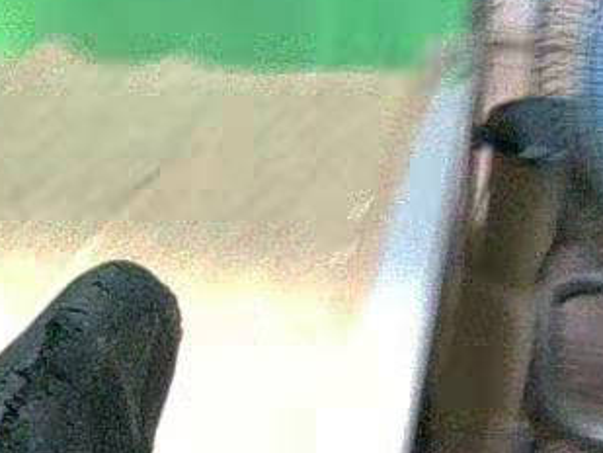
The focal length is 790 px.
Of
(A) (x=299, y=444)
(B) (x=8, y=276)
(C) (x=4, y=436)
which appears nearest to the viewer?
(C) (x=4, y=436)

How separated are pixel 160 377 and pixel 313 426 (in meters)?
0.158

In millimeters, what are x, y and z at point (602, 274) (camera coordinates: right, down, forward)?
(289, 46, 736)

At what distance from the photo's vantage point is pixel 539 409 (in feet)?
2.039

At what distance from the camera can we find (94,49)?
544 mm

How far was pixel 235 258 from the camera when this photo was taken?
330 millimetres

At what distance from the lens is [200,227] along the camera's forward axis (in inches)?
13.86

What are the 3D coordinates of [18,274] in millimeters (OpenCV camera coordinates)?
(-112, 19, 327)

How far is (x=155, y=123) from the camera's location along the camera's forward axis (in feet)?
1.474

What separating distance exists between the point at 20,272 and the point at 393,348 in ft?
0.510

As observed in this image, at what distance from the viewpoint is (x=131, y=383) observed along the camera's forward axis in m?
0.085

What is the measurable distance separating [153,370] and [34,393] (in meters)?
0.023

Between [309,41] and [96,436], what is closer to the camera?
[96,436]

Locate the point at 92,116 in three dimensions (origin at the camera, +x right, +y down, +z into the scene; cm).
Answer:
(-11.6, -6.2, 46.0)

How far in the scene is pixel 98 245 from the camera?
0.344m

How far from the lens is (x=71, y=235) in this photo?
352 millimetres

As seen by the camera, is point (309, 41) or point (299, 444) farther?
point (309, 41)

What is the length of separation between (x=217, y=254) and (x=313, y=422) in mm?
105

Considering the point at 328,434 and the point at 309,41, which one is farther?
the point at 309,41

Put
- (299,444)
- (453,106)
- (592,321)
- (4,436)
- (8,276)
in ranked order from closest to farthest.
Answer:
1. (4,436)
2. (299,444)
3. (8,276)
4. (453,106)
5. (592,321)

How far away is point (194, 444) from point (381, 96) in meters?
0.270

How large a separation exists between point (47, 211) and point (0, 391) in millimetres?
313

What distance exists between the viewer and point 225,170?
398 mm
